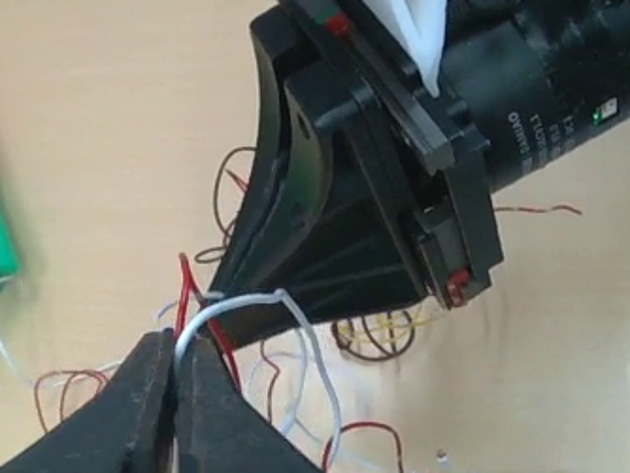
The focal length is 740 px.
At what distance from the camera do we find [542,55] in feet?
0.665

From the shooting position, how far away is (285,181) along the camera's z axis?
0.738 ft

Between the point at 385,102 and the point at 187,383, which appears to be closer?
the point at 187,383

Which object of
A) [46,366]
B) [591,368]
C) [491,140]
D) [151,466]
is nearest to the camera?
[151,466]

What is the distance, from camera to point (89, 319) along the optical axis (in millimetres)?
420

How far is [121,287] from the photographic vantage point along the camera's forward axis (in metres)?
0.426

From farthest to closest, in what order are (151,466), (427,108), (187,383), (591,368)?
(591,368)
(427,108)
(187,383)
(151,466)

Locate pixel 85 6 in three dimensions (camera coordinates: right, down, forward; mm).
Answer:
(-167, -167, 524)

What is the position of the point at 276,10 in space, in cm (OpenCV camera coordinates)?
(-1.1, -6.2, 20.7)

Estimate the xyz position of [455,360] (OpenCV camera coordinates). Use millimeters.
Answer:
(69, 63, 381)

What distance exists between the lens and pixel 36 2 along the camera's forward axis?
1.754 ft

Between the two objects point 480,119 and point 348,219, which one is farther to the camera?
point 348,219

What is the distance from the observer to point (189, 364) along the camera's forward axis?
120 millimetres

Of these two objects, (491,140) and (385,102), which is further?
(491,140)

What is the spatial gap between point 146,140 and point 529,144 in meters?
0.307

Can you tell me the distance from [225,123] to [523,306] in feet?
0.676

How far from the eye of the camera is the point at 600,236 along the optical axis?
15.62 inches

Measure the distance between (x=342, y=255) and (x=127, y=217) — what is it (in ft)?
0.797

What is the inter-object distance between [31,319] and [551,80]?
33.3cm

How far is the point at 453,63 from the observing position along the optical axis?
0.202 m

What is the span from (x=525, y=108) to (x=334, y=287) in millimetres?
83

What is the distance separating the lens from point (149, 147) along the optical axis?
0.463 meters

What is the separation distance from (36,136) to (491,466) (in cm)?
34.7
